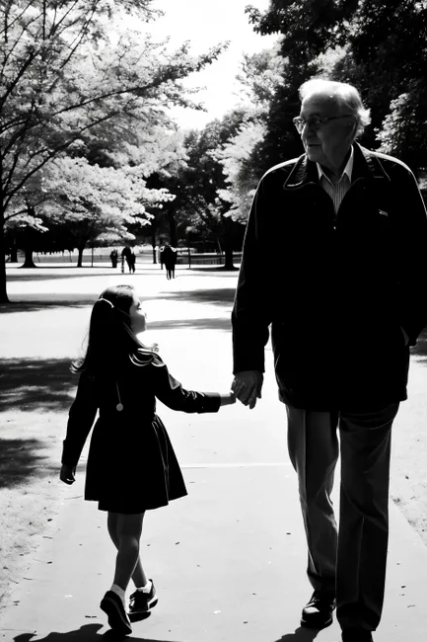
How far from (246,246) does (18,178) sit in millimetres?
24257

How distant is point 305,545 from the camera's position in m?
4.71

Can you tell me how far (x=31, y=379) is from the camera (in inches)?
435

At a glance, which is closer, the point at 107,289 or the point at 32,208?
the point at 107,289

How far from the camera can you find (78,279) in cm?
4352

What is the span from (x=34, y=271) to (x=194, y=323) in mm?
42934

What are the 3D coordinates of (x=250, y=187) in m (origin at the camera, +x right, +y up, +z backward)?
(1.77, 6.30, -45.45)

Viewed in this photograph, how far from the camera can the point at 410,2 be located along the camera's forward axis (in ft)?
68.2

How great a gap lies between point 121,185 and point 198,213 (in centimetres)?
4314

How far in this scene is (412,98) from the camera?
18351 millimetres

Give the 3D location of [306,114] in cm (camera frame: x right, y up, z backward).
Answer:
(34, 76, -354)

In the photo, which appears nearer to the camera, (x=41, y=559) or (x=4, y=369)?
(x=41, y=559)

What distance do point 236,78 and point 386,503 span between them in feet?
151

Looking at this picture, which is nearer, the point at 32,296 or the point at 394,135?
the point at 394,135

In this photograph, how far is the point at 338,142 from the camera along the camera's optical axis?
352 centimetres

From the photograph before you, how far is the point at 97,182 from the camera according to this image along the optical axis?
28.5m

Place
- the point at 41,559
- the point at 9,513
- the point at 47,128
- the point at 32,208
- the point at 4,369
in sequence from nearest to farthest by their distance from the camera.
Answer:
the point at 41,559
the point at 9,513
the point at 4,369
the point at 47,128
the point at 32,208

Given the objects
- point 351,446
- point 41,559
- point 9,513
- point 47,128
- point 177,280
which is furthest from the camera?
point 177,280

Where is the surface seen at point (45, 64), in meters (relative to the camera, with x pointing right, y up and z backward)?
(-3.94, 6.02, -22.67)

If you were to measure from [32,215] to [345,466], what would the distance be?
32.3 m

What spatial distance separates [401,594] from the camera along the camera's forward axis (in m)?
4.03

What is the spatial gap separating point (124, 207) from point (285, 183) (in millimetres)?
27047

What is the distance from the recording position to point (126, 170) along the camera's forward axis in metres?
29.9
